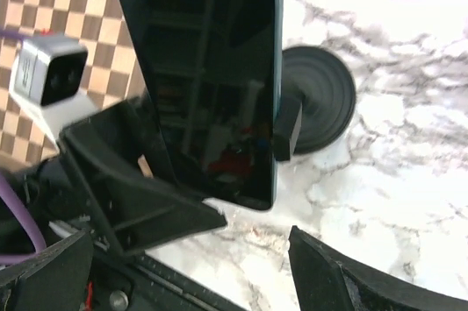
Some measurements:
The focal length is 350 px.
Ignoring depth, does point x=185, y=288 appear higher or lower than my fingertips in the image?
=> Lower
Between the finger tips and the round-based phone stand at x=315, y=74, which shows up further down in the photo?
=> The finger tips
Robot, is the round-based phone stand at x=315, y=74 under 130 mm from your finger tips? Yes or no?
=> No
